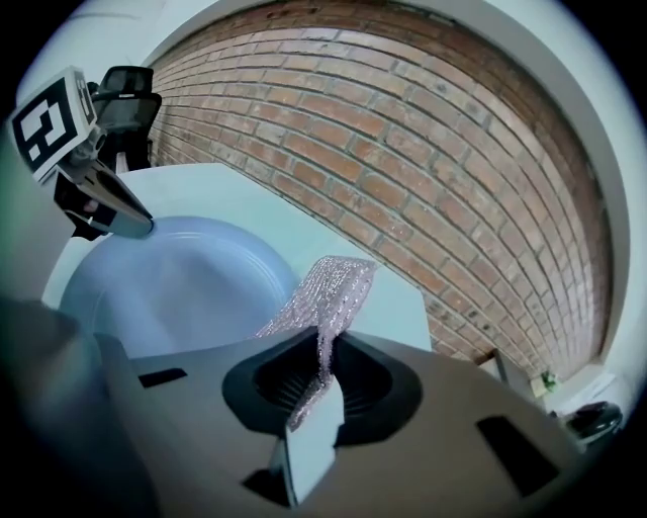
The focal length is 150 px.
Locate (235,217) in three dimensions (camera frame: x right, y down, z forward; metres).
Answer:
(-0.172, -0.074, 0.263)

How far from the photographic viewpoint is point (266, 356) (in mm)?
63

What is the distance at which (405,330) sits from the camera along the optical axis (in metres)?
0.239

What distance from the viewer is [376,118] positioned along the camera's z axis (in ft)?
0.880

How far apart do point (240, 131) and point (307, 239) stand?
457 mm

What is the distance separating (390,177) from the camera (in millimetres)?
315

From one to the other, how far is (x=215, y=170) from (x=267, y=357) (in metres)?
0.553

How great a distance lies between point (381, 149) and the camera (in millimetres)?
295

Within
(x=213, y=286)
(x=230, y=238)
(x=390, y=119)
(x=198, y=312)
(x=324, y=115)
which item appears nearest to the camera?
(x=198, y=312)

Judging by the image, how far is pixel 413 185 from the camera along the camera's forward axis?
11.94 inches

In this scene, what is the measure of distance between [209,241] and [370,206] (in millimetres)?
338

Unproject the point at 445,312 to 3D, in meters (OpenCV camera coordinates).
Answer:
(0.372, 0.175, 0.390)

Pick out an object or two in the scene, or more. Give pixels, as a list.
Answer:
- scrubber [320,304]
- plate [171,289]

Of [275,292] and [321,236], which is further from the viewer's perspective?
[321,236]

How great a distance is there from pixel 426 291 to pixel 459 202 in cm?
25.4

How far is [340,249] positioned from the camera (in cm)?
34.8

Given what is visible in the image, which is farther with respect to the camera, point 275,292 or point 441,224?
point 441,224

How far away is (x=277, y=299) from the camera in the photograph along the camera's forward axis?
16.9 cm
